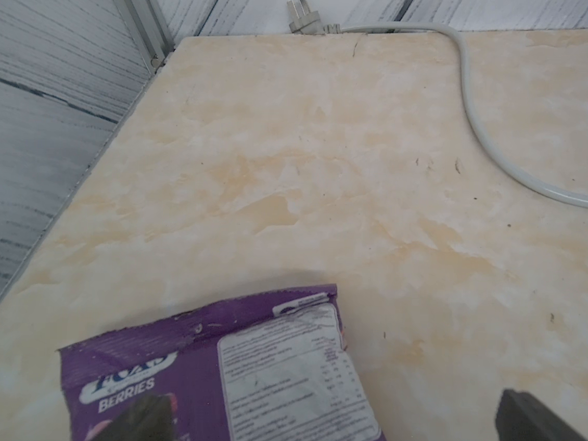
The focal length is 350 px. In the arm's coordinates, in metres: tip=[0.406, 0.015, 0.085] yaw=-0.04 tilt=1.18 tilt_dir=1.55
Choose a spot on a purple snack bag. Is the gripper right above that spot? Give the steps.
Purple snack bag: at (244, 387)
Where the gripper would land: (326, 425)
Error right in the picture ≈ -0.033 m
Error up in the picture ≈ 0.013 m
Picture right, in the arm's axes = (cos(yaw), sin(yaw)) = (cos(-0.04), sin(-0.04)) = (0.999, -0.040)
Picture up, in the arm's axes = (-sin(yaw), cos(yaw)) = (0.040, 0.999)
Move = error right * picture right + error up * picture up = -0.033 * (0.999, -0.040) + 0.013 * (0.040, 0.999) = (-0.032, 0.014) m
Target = tip + move = (0.406, 0.015) + (-0.032, 0.014) = (0.374, 0.029) m
Distance to move = sqrt((-0.032)^2 + 0.014^2) = 0.035 m
Lined up (within 0.02 m)? 0.035 >= 0.02, so no
